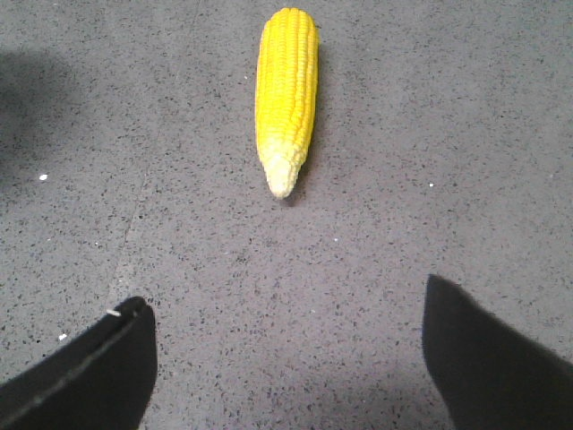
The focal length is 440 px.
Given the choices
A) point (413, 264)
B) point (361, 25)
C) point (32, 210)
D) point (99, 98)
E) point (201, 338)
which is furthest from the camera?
point (361, 25)

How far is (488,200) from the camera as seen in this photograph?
32.4 cm

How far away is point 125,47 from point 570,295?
42.2cm

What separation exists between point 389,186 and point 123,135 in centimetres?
22.0

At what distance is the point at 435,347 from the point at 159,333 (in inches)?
8.12

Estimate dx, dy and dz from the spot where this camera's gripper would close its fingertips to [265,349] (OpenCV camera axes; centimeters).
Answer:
(-1.4, 5.6, 15.2)

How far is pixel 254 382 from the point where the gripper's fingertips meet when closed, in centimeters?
16.0

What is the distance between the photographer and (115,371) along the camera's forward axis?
0.300 ft

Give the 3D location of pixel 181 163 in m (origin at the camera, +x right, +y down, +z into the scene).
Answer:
(-0.081, -0.033, 0.350)

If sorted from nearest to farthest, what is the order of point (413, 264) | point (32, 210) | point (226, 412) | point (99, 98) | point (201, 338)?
point (226, 412) → point (201, 338) → point (413, 264) → point (32, 210) → point (99, 98)

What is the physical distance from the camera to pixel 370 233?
311 millimetres

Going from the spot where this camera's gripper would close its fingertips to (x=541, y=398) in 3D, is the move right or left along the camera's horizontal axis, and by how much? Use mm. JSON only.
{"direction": "right", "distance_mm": 36}

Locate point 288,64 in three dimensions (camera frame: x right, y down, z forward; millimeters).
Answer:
(4, -109, 345)

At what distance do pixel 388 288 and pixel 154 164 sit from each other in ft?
0.66

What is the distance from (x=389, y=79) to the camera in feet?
1.31

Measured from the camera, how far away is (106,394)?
0.09 meters

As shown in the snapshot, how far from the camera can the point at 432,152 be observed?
0.35 metres

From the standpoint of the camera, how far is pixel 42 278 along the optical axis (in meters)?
0.30

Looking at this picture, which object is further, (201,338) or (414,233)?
(414,233)

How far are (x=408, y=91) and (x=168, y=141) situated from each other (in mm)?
211

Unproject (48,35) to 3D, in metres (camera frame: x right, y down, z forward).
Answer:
(-0.235, -0.169, 0.444)

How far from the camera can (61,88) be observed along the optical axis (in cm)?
39.9

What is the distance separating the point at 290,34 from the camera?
1.188 feet

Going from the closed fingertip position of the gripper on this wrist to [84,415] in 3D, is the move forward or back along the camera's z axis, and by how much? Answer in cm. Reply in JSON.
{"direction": "back", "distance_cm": 3.7}

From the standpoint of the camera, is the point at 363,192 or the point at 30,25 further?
the point at 30,25

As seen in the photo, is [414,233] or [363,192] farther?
[363,192]

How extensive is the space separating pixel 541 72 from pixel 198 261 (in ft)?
1.13
